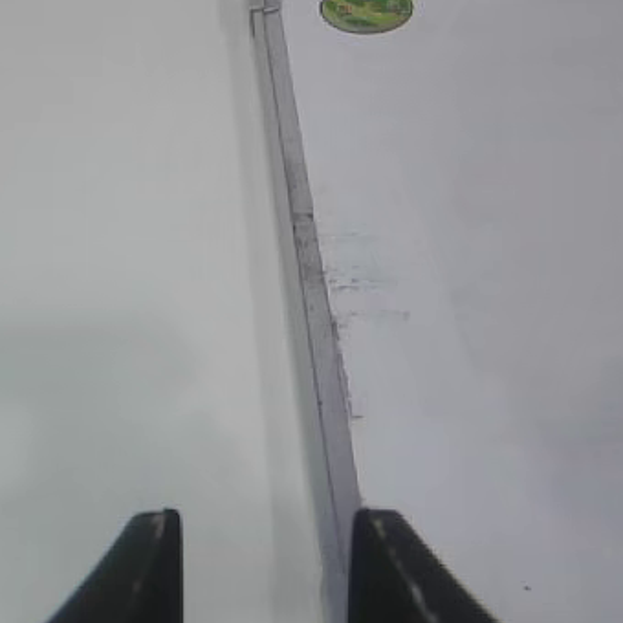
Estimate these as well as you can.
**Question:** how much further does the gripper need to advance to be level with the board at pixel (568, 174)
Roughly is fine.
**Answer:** 347 millimetres ahead.

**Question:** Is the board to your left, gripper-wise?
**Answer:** no

